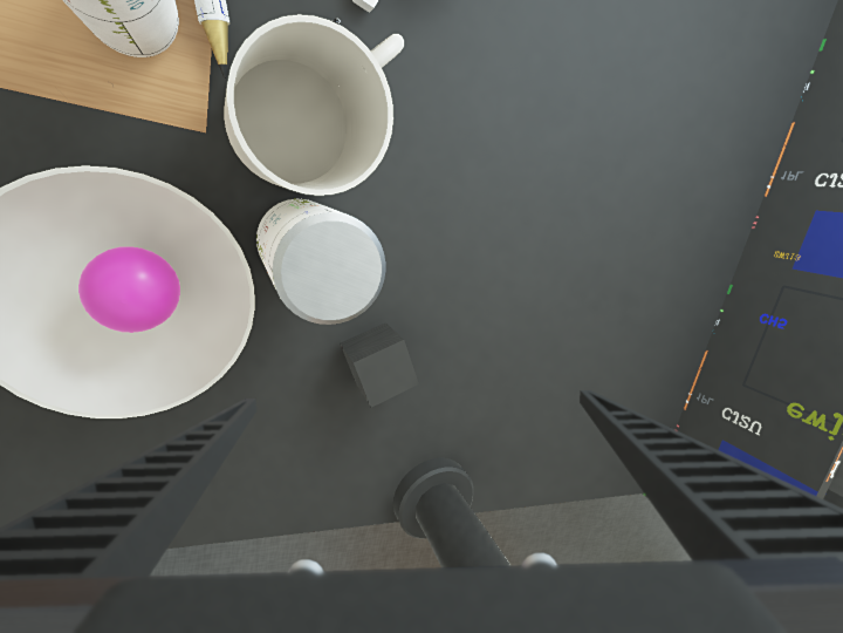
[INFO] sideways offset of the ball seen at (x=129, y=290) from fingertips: 17.5 cm left
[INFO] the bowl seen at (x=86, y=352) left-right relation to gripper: left
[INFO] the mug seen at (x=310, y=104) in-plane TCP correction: 7.8 cm left, 13.2 cm up
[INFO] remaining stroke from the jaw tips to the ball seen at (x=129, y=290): 13.5 cm
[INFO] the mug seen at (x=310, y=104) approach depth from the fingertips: 22.8 cm
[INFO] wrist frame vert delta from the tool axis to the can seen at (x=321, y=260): 3.1 cm up
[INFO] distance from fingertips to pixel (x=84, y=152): 29.5 cm
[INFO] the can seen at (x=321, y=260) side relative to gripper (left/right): left
